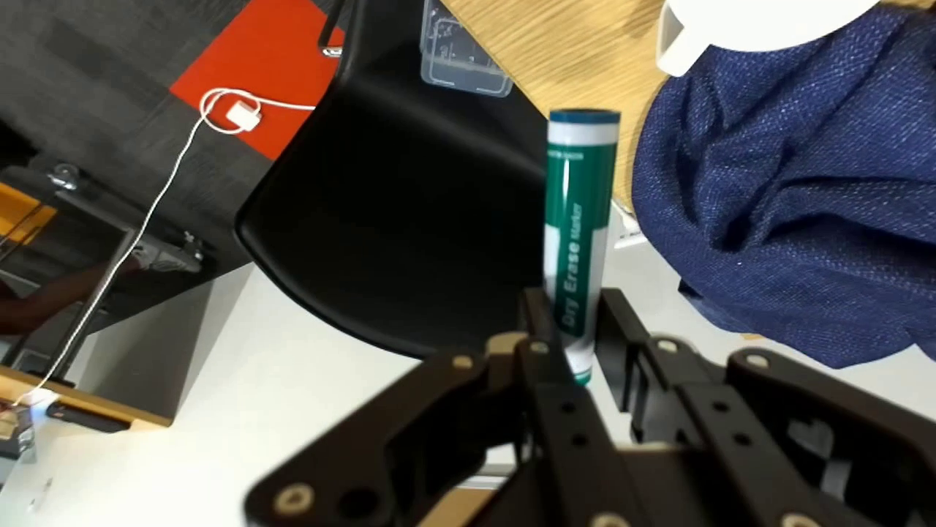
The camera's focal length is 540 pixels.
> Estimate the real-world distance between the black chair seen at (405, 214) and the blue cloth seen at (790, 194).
Just about 18.8 in.
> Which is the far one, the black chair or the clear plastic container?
The black chair, it's more distant.
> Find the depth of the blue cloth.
That's 13.9 in.
